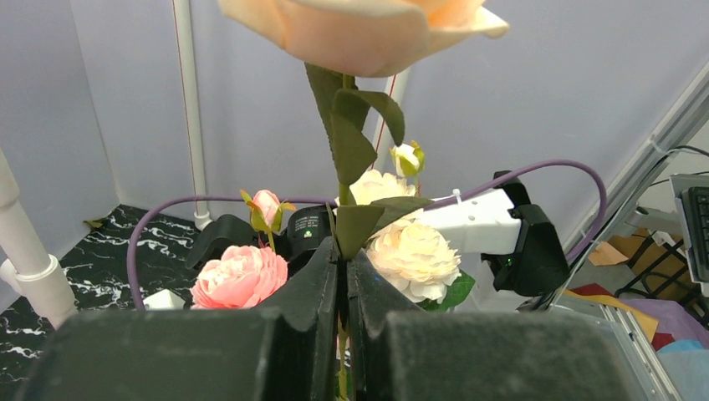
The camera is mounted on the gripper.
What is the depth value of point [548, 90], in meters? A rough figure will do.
It's 0.60 meters away.
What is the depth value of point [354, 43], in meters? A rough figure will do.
It's 0.08 meters away.
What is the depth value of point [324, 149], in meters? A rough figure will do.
It's 0.71 meters away.
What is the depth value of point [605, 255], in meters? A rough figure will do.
It's 2.33 meters away.
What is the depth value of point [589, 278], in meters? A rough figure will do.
It's 2.17 meters away.
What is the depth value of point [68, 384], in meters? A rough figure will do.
It's 0.03 meters away.
